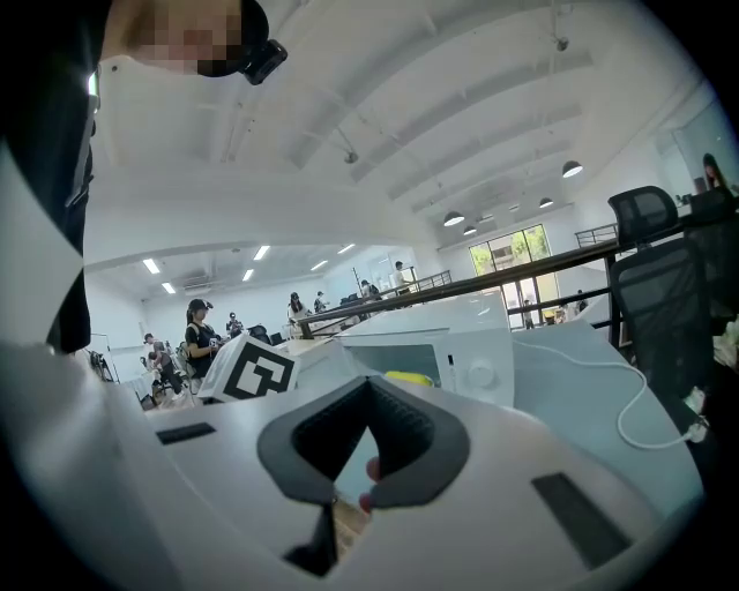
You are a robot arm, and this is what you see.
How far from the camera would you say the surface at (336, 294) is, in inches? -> Estimated at 223.0 in.
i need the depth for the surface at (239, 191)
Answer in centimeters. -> It's about 199.3 cm away.
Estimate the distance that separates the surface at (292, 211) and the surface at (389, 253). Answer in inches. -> The distance is about 141.1 in.
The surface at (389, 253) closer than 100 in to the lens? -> no
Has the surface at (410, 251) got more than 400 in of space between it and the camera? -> no
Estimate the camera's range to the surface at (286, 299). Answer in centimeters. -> The surface at (286, 299) sits about 551.8 cm away.
